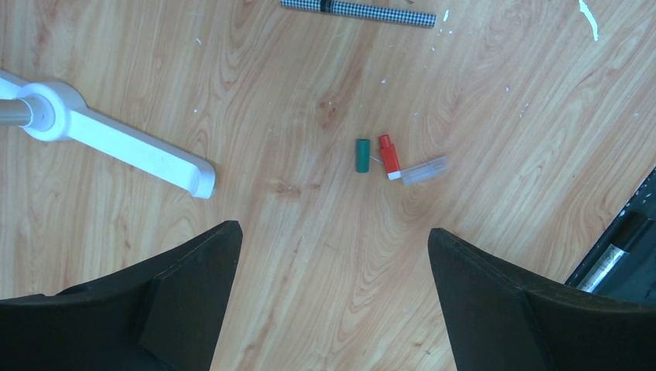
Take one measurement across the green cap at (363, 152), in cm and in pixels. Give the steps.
Real size ≈ 3.1 cm
Edges: (363, 138), (363, 172)
Size in the image = 172 − 138 = 34 px
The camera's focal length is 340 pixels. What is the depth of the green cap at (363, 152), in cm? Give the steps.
Depth = focal length × real size / size in the image = 340 × 3.1 / 34 = 31.0 cm
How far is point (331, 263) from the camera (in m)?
0.352
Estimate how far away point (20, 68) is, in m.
0.344
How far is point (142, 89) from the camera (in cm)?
33.0
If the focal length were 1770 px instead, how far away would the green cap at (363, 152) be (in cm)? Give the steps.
Depth = focal length × real size / size in the image = 1770 × 3.1 / 34 = 161.4 cm
